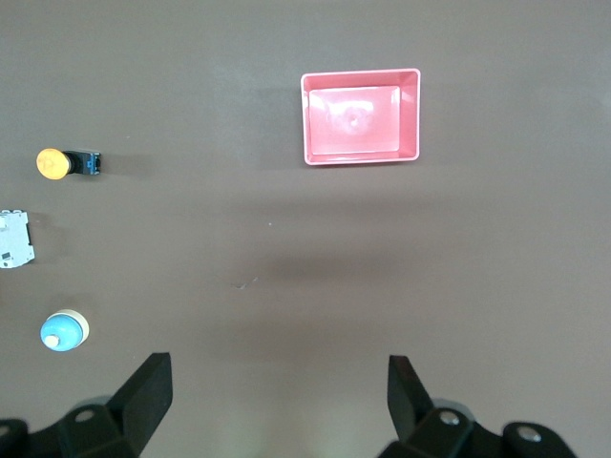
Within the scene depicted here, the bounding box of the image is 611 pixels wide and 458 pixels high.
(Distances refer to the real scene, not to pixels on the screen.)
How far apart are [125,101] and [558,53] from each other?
601 mm

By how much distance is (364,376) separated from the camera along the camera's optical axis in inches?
24.08

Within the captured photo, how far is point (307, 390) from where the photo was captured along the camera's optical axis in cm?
61.8

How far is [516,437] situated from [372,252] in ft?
1.544

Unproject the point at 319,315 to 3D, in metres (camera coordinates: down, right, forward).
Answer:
(0.135, 0.018, 0.587)

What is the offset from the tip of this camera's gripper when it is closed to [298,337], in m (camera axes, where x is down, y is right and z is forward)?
(0.113, -0.005, 0.432)

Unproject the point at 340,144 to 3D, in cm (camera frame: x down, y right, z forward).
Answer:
(-12.2, 4.6, 52.6)

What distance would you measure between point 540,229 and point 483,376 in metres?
0.259

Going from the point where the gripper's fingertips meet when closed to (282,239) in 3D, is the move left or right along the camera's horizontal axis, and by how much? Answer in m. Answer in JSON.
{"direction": "left", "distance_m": 0.028}

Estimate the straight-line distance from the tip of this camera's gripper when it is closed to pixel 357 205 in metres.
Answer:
0.405

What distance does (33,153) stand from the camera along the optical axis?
1.740ft

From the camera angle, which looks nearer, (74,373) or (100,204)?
(100,204)

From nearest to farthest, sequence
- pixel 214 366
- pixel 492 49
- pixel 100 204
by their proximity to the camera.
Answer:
pixel 492 49, pixel 100 204, pixel 214 366

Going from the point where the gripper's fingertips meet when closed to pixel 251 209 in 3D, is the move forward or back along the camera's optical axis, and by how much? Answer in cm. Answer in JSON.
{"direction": "forward", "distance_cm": 38.5}

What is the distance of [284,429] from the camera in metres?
0.636

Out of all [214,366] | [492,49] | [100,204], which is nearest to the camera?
[492,49]

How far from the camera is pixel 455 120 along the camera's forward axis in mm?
520

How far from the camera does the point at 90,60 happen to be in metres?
0.502

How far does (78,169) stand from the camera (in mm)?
498

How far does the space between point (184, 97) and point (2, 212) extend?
12.28 inches

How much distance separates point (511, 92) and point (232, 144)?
39.8cm

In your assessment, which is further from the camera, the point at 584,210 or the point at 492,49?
the point at 584,210

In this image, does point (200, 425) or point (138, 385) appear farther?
point (200, 425)

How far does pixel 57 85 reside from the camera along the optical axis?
1.671 ft

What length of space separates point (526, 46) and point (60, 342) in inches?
31.15

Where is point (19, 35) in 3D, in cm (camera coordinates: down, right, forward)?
(-26.3, -38.9, 49.5)

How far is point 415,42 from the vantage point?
49.7cm
